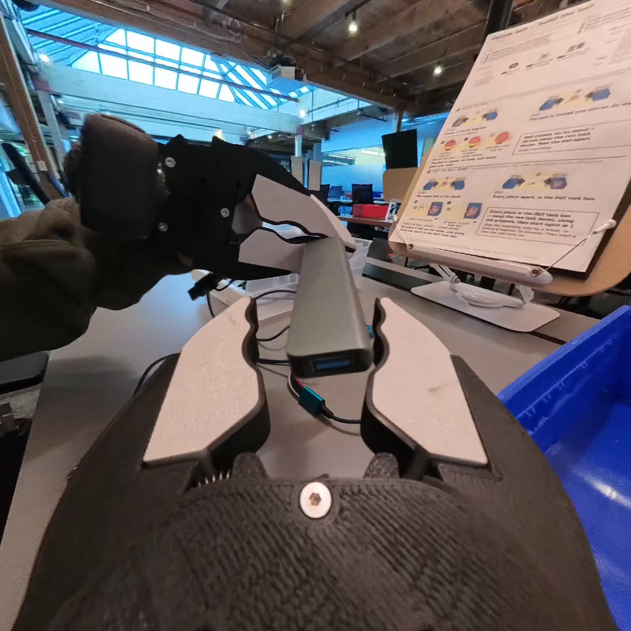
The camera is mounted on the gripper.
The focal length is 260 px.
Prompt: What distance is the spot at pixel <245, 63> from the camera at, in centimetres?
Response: 462.2 centimetres.

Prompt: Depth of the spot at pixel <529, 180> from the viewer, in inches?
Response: 15.2 inches.

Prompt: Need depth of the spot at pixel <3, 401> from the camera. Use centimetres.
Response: 107.4 centimetres.

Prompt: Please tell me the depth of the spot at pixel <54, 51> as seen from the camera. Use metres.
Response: 4.436 metres.

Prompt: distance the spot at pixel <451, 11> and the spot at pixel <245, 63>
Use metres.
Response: 3.252 metres.

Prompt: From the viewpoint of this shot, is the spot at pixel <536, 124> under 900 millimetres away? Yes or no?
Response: Yes.

